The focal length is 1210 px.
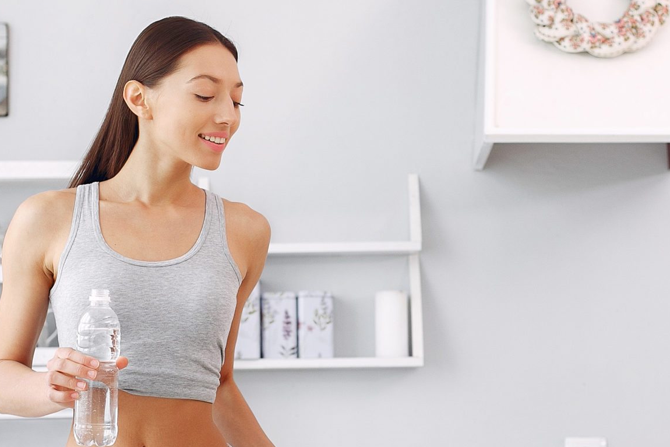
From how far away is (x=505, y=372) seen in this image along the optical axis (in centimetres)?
327

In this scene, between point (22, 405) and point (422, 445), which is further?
point (422, 445)

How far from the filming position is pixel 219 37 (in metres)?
1.93

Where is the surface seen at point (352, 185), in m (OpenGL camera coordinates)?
(0.05, 0.10, -3.36)

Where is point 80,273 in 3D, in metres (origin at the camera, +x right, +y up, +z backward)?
(-0.37, -0.07, -1.79)

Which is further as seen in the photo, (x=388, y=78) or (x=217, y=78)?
(x=388, y=78)

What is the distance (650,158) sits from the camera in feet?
11.0

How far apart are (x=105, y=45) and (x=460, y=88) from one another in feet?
3.26

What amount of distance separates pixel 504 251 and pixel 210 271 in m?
1.61

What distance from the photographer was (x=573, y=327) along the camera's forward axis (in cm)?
329

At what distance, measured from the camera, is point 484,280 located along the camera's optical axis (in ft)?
10.9

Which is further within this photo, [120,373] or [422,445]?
[422,445]

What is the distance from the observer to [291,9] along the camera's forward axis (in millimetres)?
3432

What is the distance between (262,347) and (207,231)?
4.29 feet

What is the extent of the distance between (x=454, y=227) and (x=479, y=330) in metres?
0.29

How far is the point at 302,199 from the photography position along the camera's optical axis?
3.35 metres

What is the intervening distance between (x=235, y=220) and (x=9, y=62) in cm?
169

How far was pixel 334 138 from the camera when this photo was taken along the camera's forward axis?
3.38 m

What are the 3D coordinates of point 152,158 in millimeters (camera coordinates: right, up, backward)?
(-284, 100, -1912)

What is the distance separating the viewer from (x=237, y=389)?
6.58 ft

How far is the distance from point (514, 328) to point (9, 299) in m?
1.75
